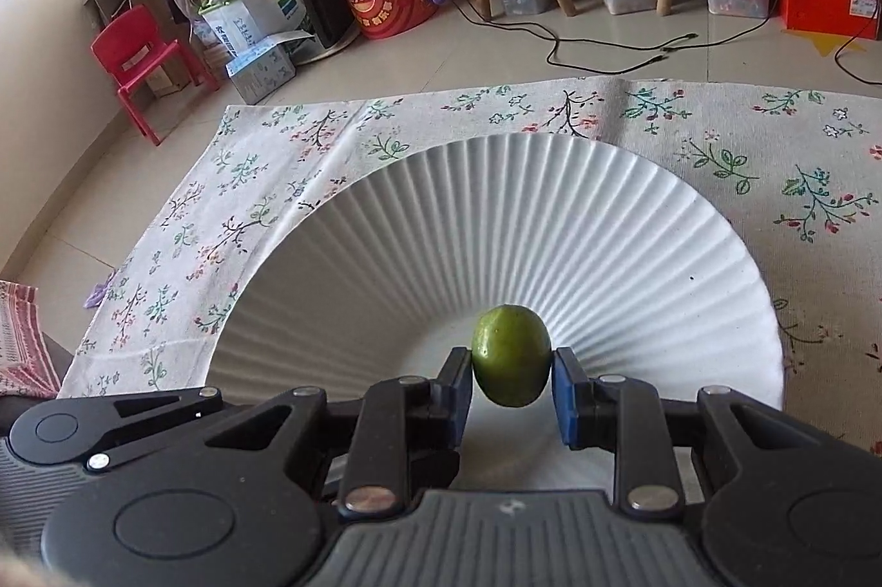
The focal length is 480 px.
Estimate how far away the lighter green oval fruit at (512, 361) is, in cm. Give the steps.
Physical size ≈ 3.0 cm
Opposite edges: (512, 304), (512, 407)
Size in the image = 407 - 304 = 103 px
Distance from the camera = focal length · physical size / size in the image = 480 · 3.0 / 103 = 14.0 cm
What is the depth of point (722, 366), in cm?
13.2
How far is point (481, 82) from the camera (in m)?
0.952
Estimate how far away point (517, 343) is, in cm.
13.4
